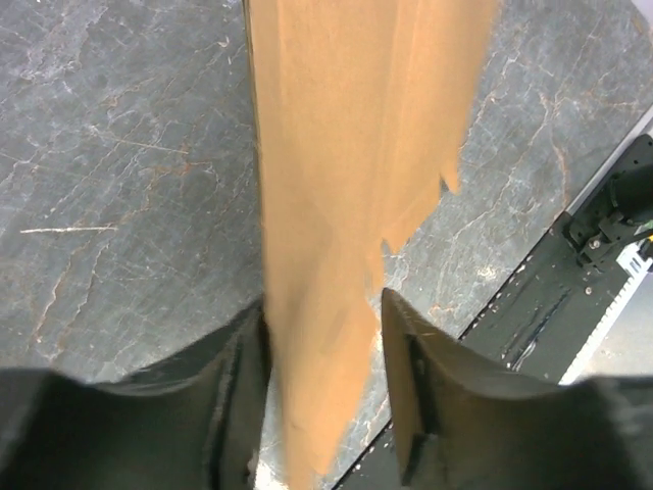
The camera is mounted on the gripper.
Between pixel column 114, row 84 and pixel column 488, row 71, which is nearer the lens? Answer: pixel column 114, row 84
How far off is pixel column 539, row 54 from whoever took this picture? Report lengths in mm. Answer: 492mm
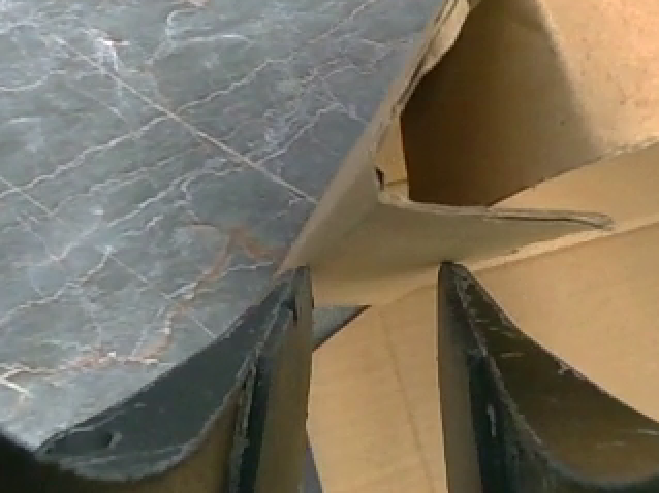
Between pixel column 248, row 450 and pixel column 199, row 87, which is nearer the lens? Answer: pixel column 248, row 450
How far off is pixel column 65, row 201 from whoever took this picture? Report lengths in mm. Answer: 209mm
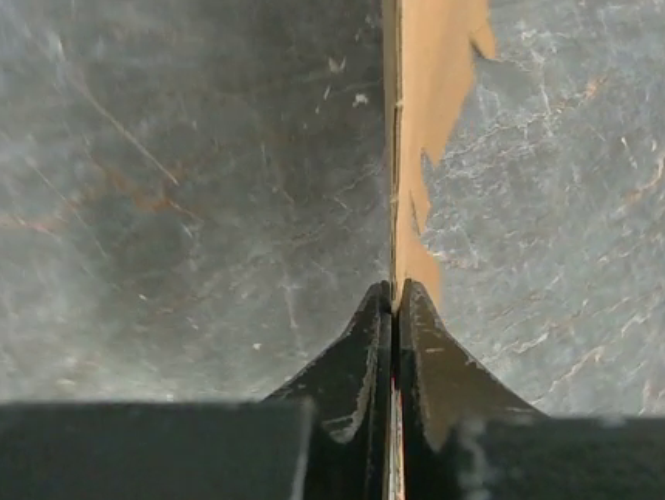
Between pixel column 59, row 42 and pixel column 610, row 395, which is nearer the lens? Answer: pixel column 59, row 42
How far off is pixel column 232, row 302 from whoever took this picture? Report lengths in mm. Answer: 317mm
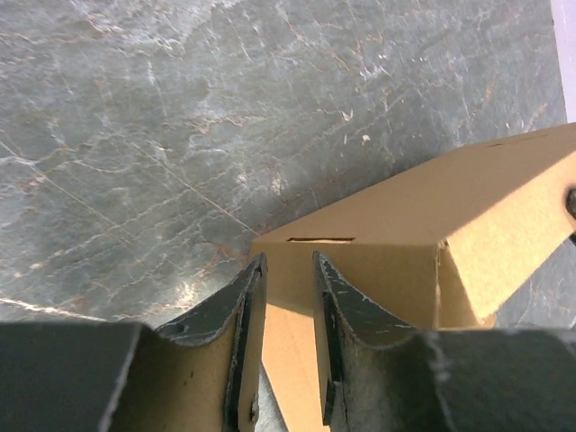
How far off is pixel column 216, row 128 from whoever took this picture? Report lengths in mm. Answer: 204mm
